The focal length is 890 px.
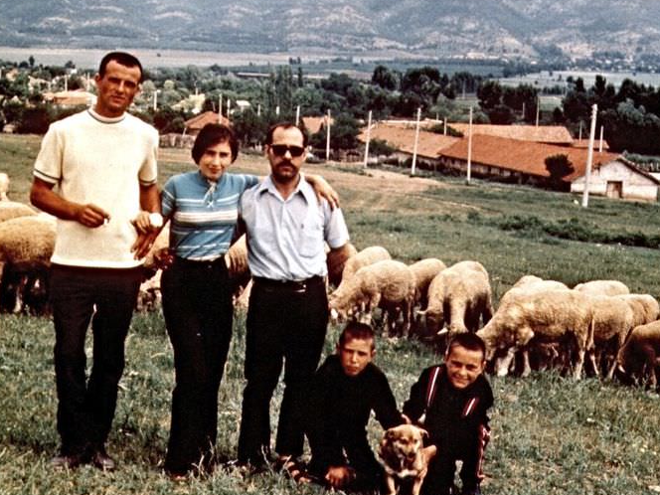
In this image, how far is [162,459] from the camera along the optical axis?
7299 millimetres

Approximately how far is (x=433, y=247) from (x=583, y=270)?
214 inches

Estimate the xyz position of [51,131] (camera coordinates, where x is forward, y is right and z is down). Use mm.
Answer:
(6156, -1934, -803)

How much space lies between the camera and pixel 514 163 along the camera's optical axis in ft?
230

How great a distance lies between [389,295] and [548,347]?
345cm

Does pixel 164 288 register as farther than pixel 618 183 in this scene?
No

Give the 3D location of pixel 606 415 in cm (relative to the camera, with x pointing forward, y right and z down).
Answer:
(1058, 328, 200)

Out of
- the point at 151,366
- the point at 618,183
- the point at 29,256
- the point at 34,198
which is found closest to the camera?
the point at 34,198

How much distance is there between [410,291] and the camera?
17.0 m

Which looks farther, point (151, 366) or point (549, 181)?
point (549, 181)

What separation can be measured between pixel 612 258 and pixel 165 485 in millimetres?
25088

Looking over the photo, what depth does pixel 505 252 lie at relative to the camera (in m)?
29.3

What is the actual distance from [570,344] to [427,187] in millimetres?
42114

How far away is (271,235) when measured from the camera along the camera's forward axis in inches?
267

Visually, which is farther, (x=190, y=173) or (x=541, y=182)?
(x=541, y=182)

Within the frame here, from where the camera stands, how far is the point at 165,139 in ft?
226

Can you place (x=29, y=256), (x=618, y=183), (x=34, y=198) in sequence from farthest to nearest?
(x=618, y=183)
(x=29, y=256)
(x=34, y=198)

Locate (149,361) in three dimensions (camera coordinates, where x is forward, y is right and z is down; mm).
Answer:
(10897, -2212, 1395)

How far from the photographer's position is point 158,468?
277 inches

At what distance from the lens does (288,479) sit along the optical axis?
7.01 m

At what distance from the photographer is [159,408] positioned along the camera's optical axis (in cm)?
888

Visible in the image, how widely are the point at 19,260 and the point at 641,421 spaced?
9558 mm

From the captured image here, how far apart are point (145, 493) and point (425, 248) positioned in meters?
22.0
